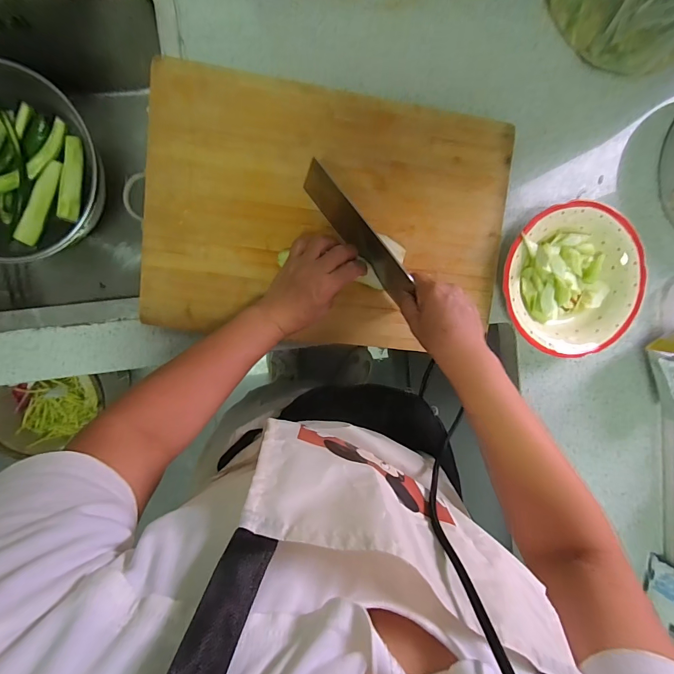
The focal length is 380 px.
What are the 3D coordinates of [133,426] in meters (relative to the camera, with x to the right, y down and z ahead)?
(-0.171, 0.076, 0.323)

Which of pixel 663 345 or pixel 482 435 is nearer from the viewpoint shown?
pixel 482 435

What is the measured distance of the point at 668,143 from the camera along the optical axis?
0.55 m

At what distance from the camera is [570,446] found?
58.9 cm

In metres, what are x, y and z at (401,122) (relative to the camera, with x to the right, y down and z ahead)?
(0.082, -0.270, 0.494)

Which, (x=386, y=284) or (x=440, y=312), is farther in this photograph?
(x=386, y=284)

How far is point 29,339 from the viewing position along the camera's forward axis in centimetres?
48.9

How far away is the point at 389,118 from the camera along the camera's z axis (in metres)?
0.49

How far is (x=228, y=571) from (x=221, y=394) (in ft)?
0.78

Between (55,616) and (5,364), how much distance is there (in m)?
0.46

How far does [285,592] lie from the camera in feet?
0.63

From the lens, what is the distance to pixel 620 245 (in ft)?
1.76

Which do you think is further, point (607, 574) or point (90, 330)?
point (90, 330)

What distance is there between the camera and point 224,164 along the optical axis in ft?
1.57

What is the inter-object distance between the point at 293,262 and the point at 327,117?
18.8cm

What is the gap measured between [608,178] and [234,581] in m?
0.68

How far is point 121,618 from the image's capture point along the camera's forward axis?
0.16 m

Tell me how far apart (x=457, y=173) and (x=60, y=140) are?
0.56 meters

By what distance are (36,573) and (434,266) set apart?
0.48 metres

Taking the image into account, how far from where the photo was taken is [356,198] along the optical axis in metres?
0.49

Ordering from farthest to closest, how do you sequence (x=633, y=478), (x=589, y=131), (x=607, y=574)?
(x=633, y=478) → (x=589, y=131) → (x=607, y=574)

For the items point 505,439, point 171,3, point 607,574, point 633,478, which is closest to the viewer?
point 607,574

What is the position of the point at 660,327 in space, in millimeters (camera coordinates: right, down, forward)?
(497, -14, 584)
